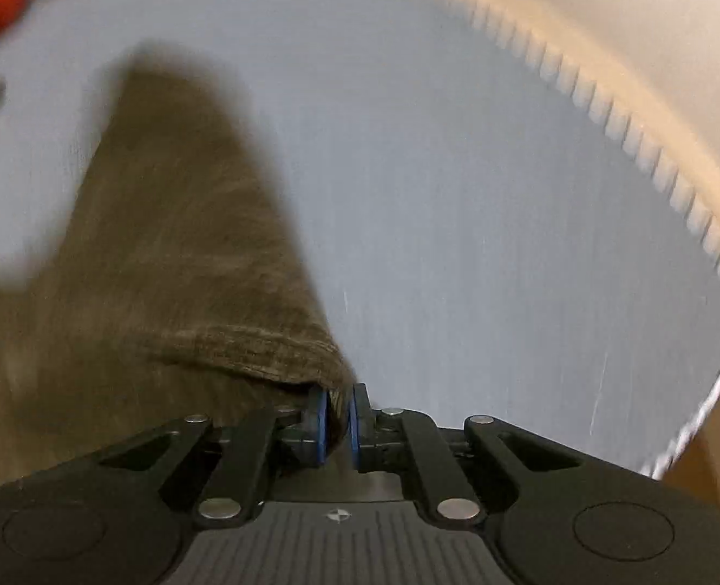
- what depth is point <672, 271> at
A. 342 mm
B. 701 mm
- A. 342 mm
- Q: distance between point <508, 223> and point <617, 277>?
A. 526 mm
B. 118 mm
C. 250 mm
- B. 118 mm
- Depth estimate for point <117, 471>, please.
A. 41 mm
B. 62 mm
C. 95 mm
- B. 62 mm
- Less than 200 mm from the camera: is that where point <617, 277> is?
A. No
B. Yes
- A. No
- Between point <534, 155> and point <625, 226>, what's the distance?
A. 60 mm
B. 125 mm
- B. 125 mm
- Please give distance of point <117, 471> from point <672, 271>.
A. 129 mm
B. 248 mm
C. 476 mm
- C. 476 mm
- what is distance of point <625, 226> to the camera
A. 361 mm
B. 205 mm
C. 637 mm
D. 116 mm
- A. 361 mm
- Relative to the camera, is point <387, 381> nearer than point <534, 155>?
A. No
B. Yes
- B. Yes
